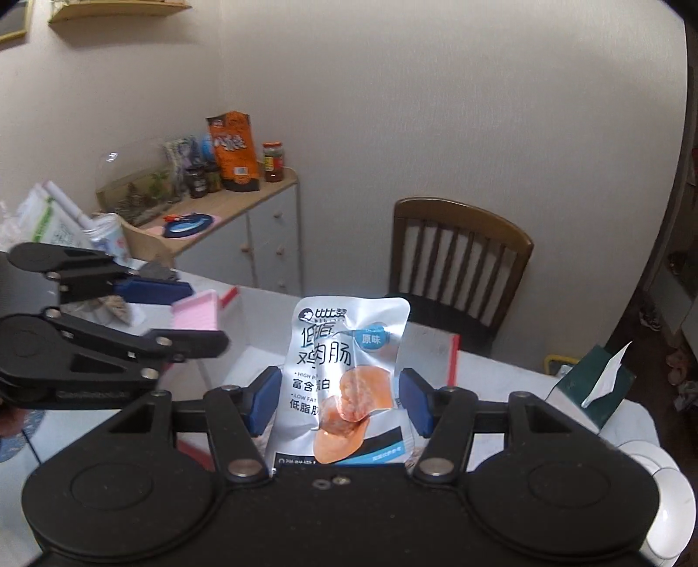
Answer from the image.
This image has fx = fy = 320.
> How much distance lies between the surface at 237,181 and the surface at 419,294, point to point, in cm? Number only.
73.5
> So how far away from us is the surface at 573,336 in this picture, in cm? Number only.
100.8
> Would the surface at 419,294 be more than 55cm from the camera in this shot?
Yes
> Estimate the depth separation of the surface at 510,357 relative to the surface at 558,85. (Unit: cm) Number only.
56.4
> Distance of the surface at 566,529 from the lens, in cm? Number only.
3.3
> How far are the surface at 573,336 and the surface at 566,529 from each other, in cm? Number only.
129.5
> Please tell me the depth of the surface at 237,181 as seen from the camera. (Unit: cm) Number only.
94.2
